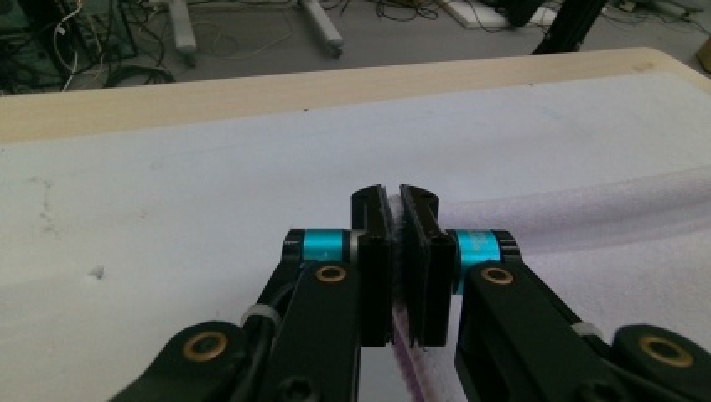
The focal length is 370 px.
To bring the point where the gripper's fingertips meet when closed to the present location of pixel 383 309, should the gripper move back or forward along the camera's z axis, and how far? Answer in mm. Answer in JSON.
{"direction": "back", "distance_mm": 34}

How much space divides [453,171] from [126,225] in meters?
0.18

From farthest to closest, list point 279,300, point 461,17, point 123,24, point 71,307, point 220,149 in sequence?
1. point 461,17
2. point 123,24
3. point 220,149
4. point 71,307
5. point 279,300

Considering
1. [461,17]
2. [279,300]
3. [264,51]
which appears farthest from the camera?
[461,17]

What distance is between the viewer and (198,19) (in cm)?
158.0

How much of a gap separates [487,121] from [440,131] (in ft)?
0.14

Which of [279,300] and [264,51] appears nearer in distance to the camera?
[279,300]

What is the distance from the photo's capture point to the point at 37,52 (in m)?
1.09

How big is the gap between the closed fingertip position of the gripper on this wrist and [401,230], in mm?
23

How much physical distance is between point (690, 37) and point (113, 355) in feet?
10.73

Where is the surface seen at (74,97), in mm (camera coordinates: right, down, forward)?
(-187, -69, 239)

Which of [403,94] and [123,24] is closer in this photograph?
[403,94]

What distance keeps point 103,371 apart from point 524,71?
38.3 centimetres

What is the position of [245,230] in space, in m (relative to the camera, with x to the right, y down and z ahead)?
(-0.054, 0.014, 0.178)

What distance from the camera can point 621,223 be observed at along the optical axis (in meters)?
0.21

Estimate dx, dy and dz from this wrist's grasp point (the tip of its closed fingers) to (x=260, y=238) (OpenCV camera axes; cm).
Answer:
(-5.5, 1.1, 6.2)

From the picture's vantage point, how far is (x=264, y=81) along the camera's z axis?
28.0cm

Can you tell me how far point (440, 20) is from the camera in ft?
6.40

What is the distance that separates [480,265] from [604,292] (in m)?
0.15

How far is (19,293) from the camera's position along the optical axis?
0.470 feet

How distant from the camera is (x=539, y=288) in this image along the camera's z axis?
0.07m

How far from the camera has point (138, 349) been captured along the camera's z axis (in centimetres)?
13.7

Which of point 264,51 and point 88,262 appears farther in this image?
point 264,51

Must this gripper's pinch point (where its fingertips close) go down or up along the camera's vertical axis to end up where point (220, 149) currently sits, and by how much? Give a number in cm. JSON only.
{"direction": "up", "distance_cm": 3.7}

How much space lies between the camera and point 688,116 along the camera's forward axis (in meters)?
0.32

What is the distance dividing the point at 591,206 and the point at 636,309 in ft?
0.18

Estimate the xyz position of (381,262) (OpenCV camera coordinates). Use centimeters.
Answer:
(0.5, 1.3, 7.8)
